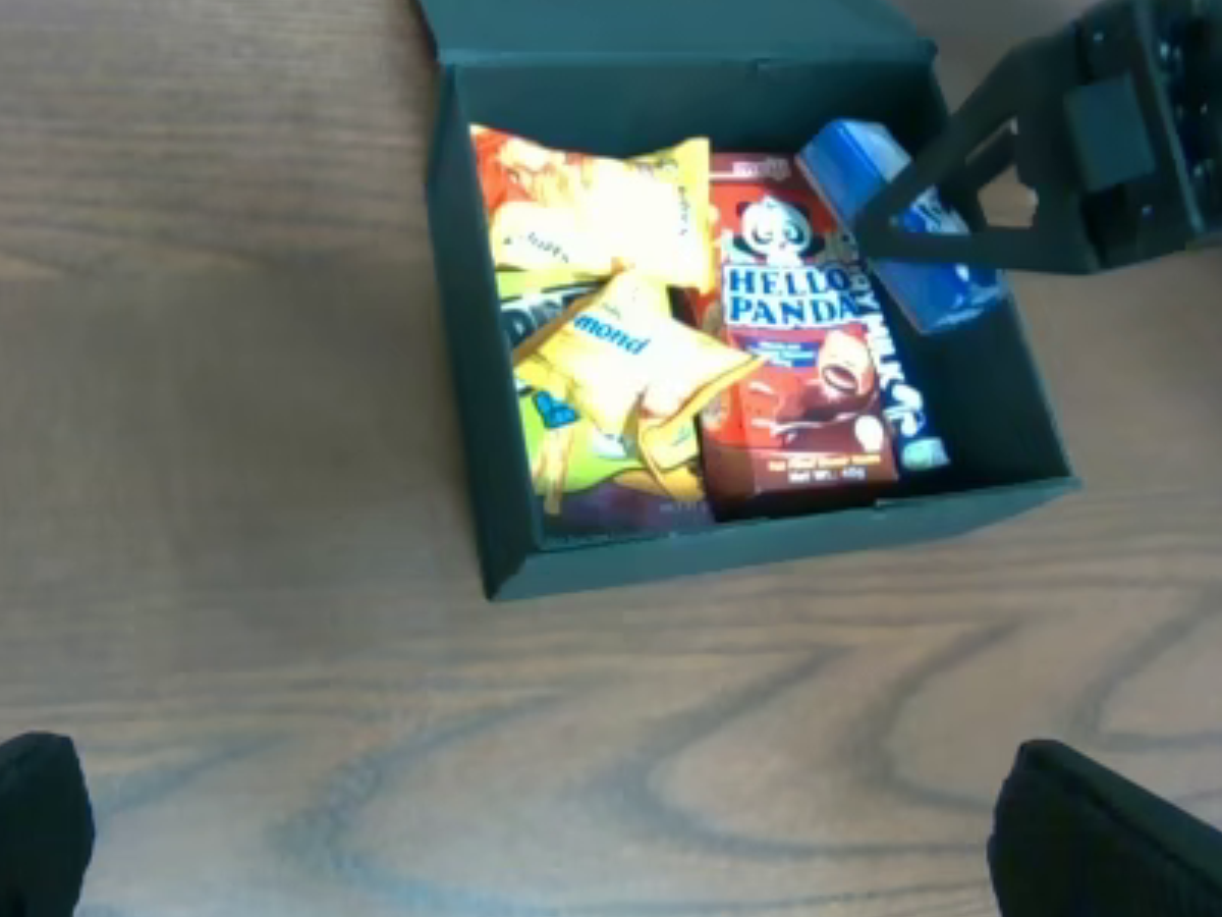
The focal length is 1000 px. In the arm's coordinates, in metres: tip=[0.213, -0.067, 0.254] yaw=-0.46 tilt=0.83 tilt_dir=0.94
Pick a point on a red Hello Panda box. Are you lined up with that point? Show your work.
Red Hello Panda box: at (801, 346)
Where the gripper would land if lowered vertically: (379, 805)
Error right in the image ≈ 0.144 m
Error up in the image ≈ 0.164 m
Image right, in the arm's axes = (cos(yaw), sin(yaw)) = (cos(-0.46), sin(-0.46)) = (0.896, -0.444)
Image up, in the arm's axes = (-sin(yaw), cos(yaw)) = (0.444, 0.896)
Move = error right × image right + error up × image up = 0.144 × (0.896, -0.444) + 0.164 × (0.444, 0.896) = (0.202, 0.083) m
New position = tip + move = (0.213, -0.067) + (0.202, 0.083) = (0.415, 0.016) m
Distance to move = √(0.202² + 0.083²) = 0.218 m
Lined up (within 0.02 m)? 0.218 ≥ 0.02, so no
